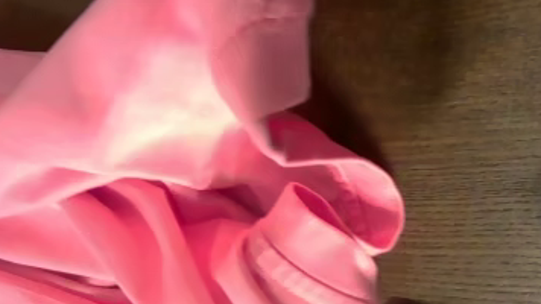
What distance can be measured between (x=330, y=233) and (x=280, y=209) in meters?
0.015

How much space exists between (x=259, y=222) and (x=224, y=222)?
0.017 metres

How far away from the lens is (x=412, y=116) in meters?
0.135

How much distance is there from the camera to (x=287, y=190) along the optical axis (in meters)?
0.129

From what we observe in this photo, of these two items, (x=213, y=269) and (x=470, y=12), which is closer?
(x=470, y=12)

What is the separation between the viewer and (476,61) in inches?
4.84

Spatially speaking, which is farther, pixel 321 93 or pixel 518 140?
pixel 321 93

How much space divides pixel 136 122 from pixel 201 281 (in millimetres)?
50

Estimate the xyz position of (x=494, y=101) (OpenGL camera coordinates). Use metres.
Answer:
(0.058, 0.013, -0.124)

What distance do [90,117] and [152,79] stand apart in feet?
0.079

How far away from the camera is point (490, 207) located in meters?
0.135

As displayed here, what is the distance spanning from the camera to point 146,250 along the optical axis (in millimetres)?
158

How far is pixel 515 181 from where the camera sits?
0.129m

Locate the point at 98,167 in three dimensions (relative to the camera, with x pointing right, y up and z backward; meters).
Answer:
(-0.050, -0.005, -0.147)

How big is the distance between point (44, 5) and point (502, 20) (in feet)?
0.495

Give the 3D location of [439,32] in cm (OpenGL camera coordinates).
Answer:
(4.4, 3.1, -12.4)

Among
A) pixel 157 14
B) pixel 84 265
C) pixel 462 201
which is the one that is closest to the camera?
pixel 157 14

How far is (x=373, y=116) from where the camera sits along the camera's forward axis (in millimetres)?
141

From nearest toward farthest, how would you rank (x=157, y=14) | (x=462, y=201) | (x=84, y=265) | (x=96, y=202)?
(x=157, y=14)
(x=462, y=201)
(x=96, y=202)
(x=84, y=265)

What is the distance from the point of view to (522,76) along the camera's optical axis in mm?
120

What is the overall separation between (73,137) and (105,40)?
0.032 m

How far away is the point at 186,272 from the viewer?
146 mm

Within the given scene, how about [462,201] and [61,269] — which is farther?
[61,269]
